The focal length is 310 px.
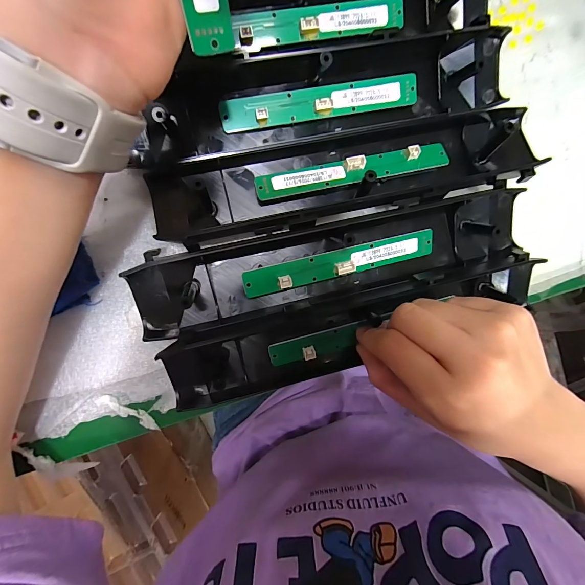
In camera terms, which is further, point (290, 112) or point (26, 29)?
point (290, 112)

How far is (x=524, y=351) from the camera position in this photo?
157 mm

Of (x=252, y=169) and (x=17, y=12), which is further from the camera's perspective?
(x=252, y=169)

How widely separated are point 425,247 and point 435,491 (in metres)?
0.162

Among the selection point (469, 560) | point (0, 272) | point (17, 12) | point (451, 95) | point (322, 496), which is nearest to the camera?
point (17, 12)

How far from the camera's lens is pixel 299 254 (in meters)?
0.223

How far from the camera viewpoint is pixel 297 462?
24.7 cm

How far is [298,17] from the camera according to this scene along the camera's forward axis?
0.209 m

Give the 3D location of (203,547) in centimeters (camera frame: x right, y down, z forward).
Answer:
(-5.7, 16.4, 20.2)

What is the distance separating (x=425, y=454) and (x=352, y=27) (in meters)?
0.309

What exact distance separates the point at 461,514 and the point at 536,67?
1.056ft

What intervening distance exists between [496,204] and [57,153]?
263 millimetres

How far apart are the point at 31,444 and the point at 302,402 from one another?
0.230 metres

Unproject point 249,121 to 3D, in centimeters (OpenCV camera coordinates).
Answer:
(-2.9, -11.4, 21.1)

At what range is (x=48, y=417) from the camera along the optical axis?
0.693 feet

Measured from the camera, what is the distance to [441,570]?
6.45 inches

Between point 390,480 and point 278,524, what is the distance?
0.259 ft

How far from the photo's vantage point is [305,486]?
21.7 cm

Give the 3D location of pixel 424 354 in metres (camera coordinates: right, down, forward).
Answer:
(0.068, 0.032, 0.162)

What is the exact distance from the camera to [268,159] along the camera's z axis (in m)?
0.223

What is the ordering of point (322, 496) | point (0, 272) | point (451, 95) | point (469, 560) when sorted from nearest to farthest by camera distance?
point (0, 272)
point (469, 560)
point (322, 496)
point (451, 95)

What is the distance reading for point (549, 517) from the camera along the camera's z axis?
0.186 metres
